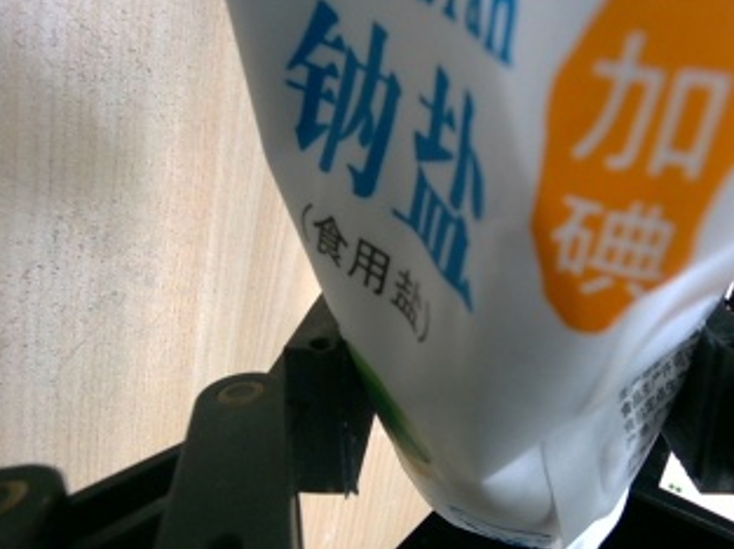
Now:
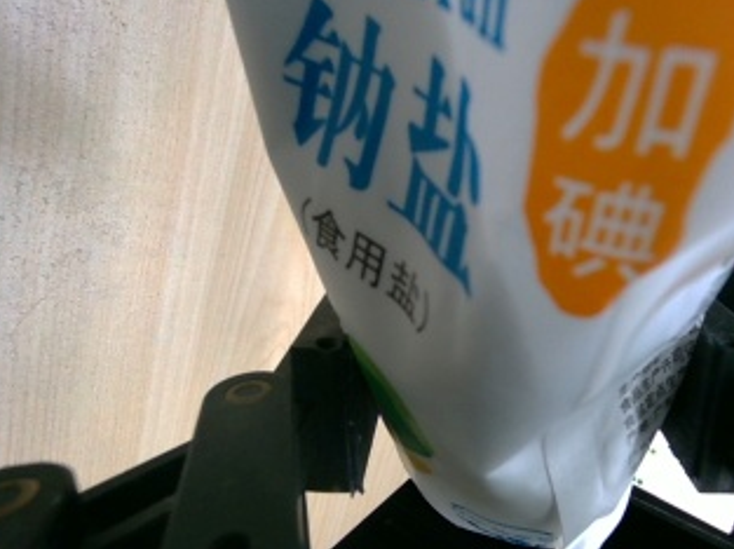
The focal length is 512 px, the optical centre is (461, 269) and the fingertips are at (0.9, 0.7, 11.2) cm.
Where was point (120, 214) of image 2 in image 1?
[152, 254]
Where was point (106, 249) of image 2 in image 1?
[140, 290]
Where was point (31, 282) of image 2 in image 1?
[71, 328]
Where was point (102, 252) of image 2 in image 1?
[136, 292]
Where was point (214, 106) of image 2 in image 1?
[238, 141]
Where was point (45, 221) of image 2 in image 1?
[82, 267]
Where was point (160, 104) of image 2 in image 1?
[186, 143]
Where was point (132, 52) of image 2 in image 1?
[158, 96]
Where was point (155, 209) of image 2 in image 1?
[186, 248]
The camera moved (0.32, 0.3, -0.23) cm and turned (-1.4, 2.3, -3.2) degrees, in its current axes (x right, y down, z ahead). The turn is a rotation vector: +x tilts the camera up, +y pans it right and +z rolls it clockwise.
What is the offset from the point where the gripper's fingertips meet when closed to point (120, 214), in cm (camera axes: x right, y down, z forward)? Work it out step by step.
Same point in image 1: (152, 254)
Lens distortion: small
Without the rotation = (152, 254) rotated by (1.4, -2.3, 3.2) degrees = (125, 223)
Shift in y = 223 − 214 = 9 px, too small to triangulate
Estimated depth ≈ 16.2 cm
Right of the camera = (x − centre x) × depth / focal length = (120 − 461) × 16.2 / 512 = -10.8 cm
Down from the camera = (y − centre y) × depth / focal length = (214 − 269) × 16.2 / 512 = -1.7 cm
Offset = (right, down, depth) − fingertips = (-10.8, -1.7, 16.2) − (0.9, 0.7, 11.2) = (-11.7, -2.4, 5.0) cm
Between the fingers? no
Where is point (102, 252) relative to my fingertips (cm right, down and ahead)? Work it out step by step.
Same point in image 1: (136, 292)
Lens distortion: small
Without the rotation = (136, 292) rotated by (1.4, -2.3, 3.2) degrees = (106, 261)
Shift in y = 261 − 252 = 9 px, too small to triangulate
Estimated depth ≈ 16.1 cm
Right of the camera = (x − centre x) × depth / focal length = (102 − 461) × 16.1 / 512 = -11.3 cm
Down from the camera = (y − centre y) × depth / focal length = (252 − 269) × 16.1 / 512 = -0.5 cm
Offset = (right, down, depth) − fingertips = (-11.3, -0.5, 16.1) − (0.9, 0.7, 11.2) = (-12.2, -1.2, 4.9) cm
Between the fingers? no
